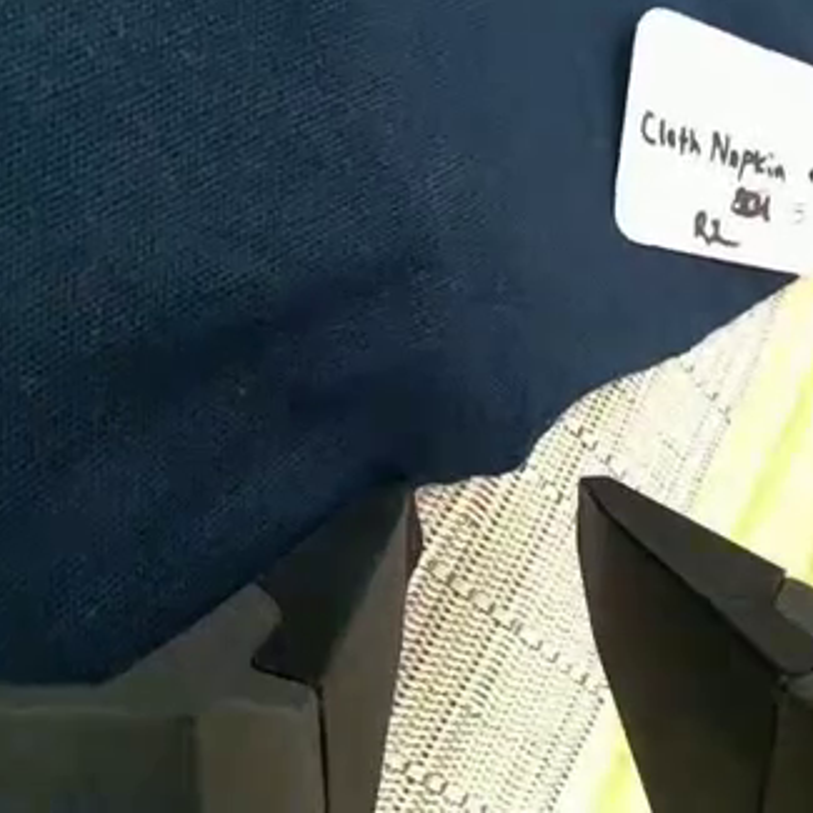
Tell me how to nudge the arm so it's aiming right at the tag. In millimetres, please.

right: 45, up: 45

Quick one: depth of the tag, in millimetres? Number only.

140

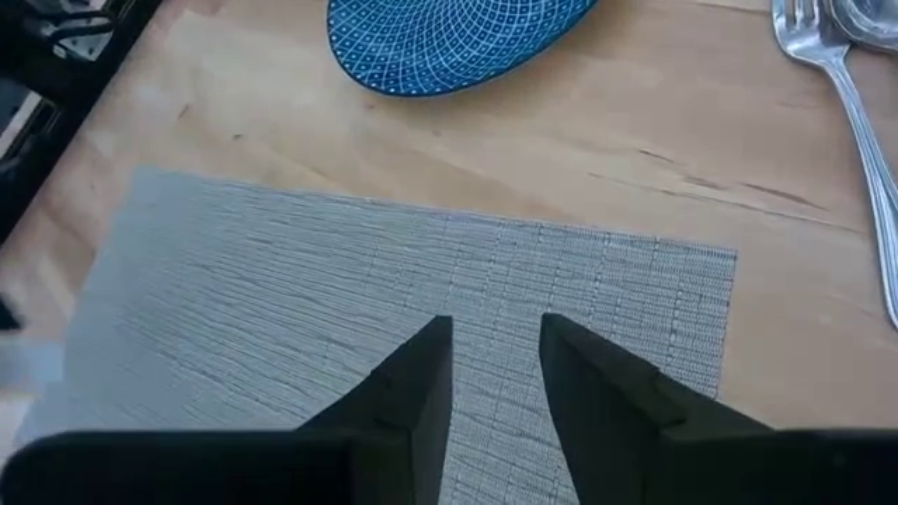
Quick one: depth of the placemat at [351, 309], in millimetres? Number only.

270

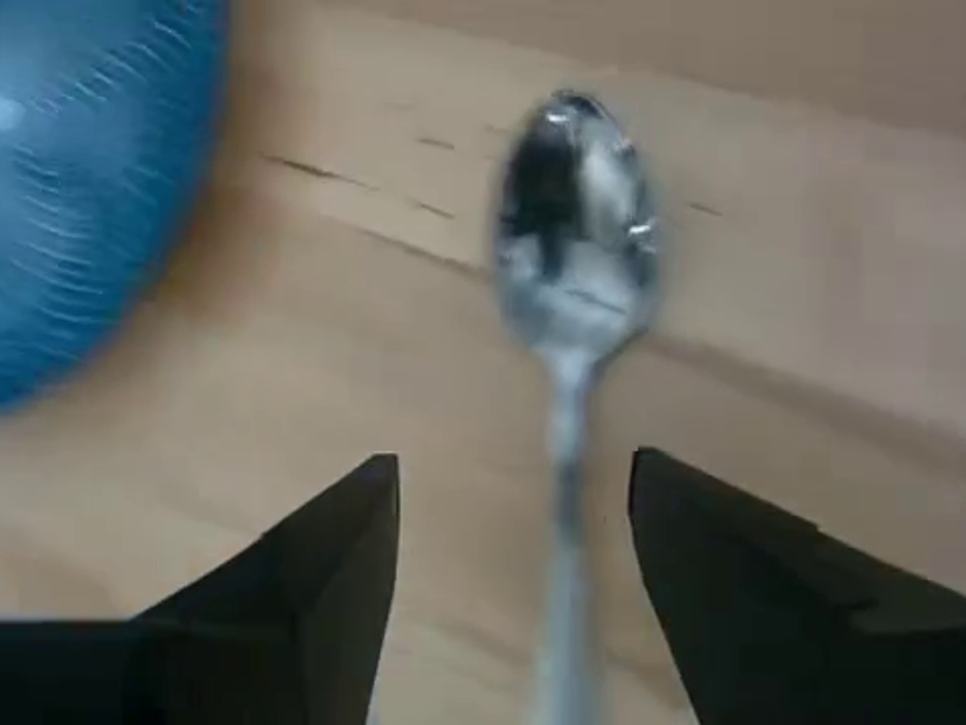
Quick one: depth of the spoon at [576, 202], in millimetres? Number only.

156

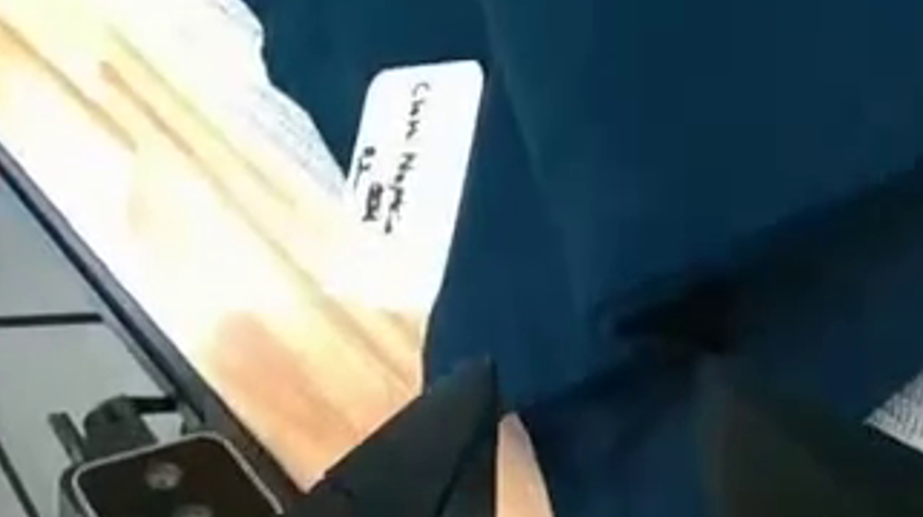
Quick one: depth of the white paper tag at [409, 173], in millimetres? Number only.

214

